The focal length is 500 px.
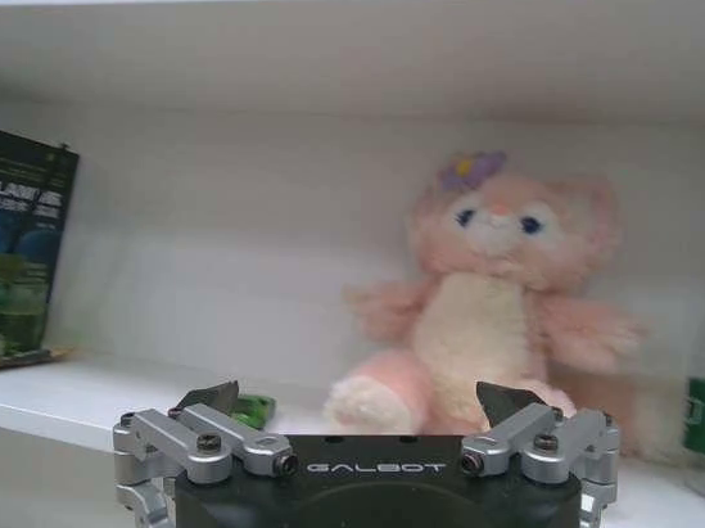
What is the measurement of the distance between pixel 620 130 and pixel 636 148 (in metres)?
0.024

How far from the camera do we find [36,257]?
2.102 feet

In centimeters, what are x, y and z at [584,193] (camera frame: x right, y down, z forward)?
(20.7, -6.3, 45.7)

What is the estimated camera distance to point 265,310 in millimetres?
611

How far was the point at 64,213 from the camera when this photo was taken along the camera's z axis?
674mm

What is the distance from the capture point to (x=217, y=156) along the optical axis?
2.090 feet

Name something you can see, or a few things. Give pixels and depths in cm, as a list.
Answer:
- car (249, 409): 40.9 cm

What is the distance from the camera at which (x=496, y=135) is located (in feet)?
1.832

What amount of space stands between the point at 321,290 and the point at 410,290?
147 mm

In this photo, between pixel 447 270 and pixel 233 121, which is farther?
pixel 233 121

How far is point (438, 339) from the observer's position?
43.0cm

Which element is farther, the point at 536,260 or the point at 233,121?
the point at 233,121

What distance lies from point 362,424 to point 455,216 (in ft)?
0.671

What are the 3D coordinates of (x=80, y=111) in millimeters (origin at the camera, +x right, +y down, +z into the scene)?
(-378, -212, 686)

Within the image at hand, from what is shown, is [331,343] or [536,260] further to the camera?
[331,343]

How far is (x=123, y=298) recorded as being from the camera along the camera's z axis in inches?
25.94

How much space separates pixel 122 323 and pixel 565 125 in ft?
1.935

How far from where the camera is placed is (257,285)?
61.5 centimetres
